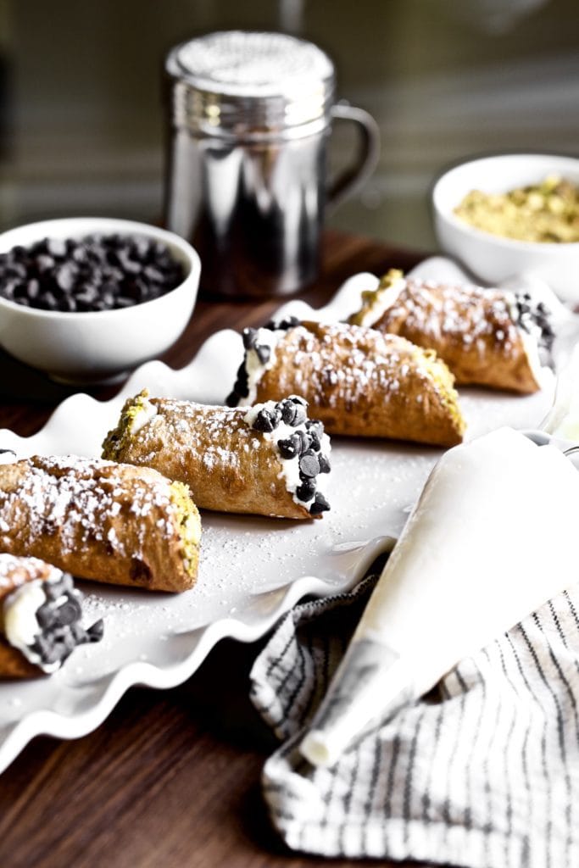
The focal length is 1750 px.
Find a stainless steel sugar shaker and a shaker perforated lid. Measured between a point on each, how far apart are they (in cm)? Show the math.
Stainless steel sugar shaker: pixel (253, 158), depth ~ 66.7 cm
Shaker perforated lid: pixel (249, 82), depth ~ 65.9 cm
Offset in the image plane ~ 2.7 cm
Depth offset = 66.7 - 65.9 = 0.8 cm
Total distance = sqrt(offset in the image plane**2 + depth offset**2) = sqrt(2.7**2 + 0.8**2) = 2.8 cm
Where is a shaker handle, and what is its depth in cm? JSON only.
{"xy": [362, 154], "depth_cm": 73.9}
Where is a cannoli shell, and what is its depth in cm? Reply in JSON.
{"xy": [364, 383], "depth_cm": 57.1}
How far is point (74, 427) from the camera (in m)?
0.566
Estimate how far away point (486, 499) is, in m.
0.492
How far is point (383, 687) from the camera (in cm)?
46.2
